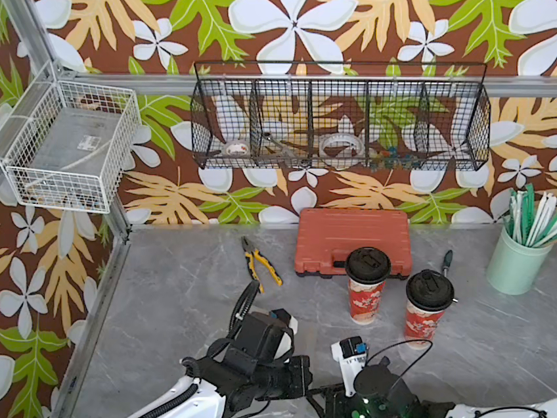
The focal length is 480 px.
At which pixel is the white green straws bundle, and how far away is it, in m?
(533, 217), 1.023 m
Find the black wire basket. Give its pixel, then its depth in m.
(256, 114), 0.982 m
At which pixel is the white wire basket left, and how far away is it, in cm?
(66, 145), 87.1 cm
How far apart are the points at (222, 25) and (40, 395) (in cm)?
77.4
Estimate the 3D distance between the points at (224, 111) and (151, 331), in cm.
48.8
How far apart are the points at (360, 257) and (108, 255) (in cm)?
69.4
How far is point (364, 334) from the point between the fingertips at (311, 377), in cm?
21.2
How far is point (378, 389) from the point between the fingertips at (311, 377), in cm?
23.1
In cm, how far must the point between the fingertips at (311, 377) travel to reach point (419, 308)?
23.2
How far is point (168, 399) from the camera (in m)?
0.56
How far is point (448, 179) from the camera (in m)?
1.15
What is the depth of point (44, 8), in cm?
85.5
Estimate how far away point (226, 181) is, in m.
1.16
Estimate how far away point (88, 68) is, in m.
0.94
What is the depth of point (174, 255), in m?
1.17
